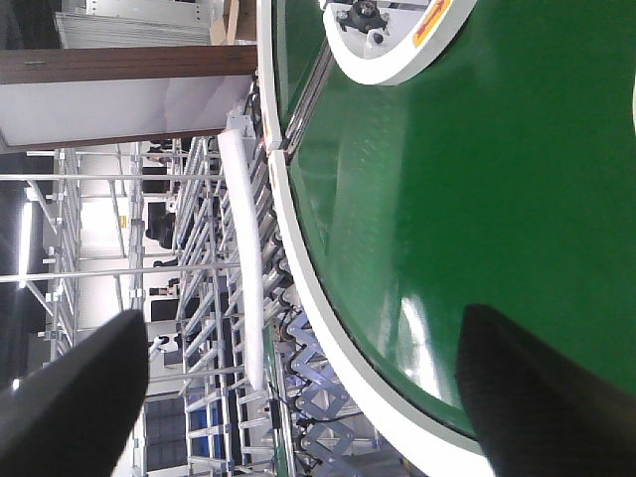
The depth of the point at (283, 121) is 142.2 centimetres.
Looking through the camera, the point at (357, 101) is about 92.1 centimetres away.
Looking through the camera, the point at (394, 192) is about 79.1 centimetres away.
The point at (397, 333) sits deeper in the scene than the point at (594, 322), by 34.8 centimetres.
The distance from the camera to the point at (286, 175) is 137.1 centimetres.
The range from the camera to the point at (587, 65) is 44.4 centimetres.
